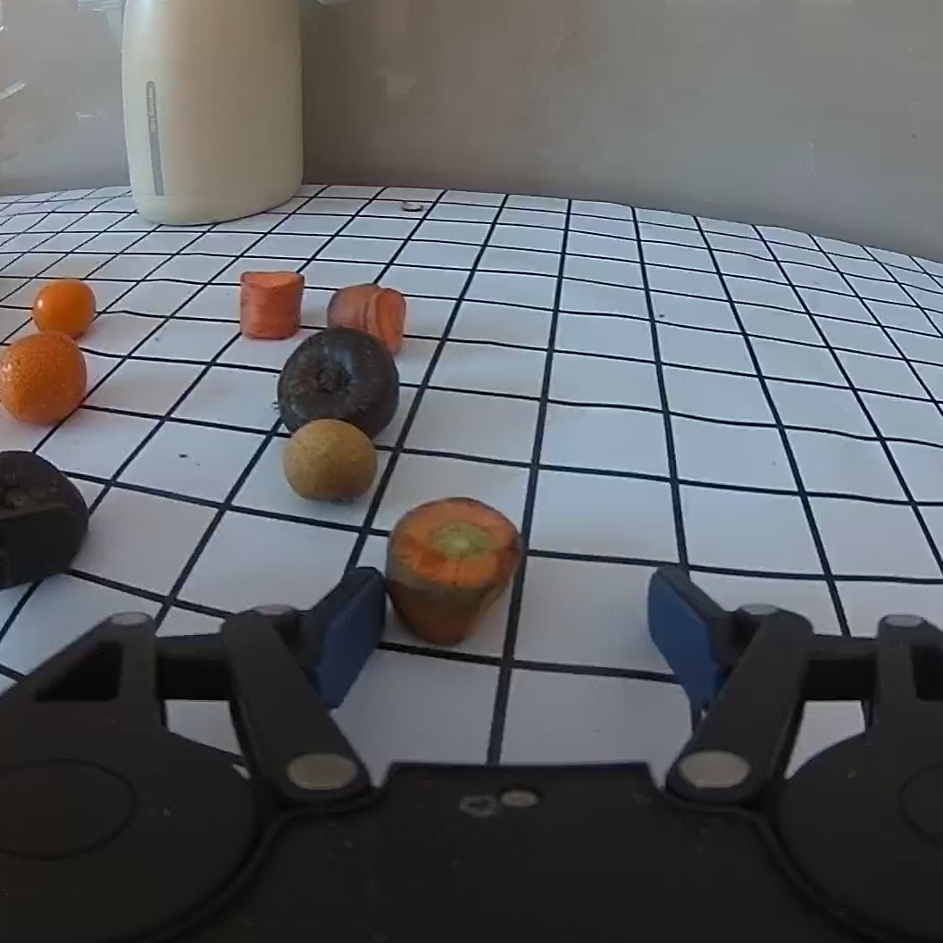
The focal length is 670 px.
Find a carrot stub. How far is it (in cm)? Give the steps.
Pixel: (452, 567)
Opposite edges: (392, 530), (496, 600)
Apparent size = √((496 - 392)² + (600 - 530)²) = 125 px
Actual size ≈ 2.7 cm
Depth = focal length × actual size / apparent size = 670 × 2.7 / 125 = 14.5 cm
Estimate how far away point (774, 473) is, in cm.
23.0
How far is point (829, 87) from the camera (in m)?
0.431
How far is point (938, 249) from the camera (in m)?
0.485
